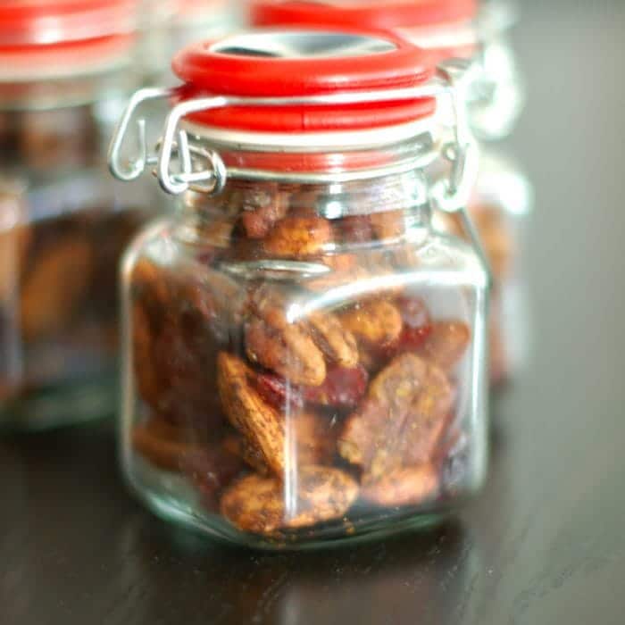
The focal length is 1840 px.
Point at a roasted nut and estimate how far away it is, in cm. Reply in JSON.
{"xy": [270, 505], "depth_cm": 30.9}
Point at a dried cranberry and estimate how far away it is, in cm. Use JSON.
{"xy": [321, 395], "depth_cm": 30.9}
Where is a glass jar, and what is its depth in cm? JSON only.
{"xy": [304, 299], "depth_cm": 30.7}
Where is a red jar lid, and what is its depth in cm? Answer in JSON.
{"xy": [304, 78], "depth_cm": 29.8}
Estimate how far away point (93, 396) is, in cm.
38.0
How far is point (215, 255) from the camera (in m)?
0.320
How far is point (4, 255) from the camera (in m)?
0.364
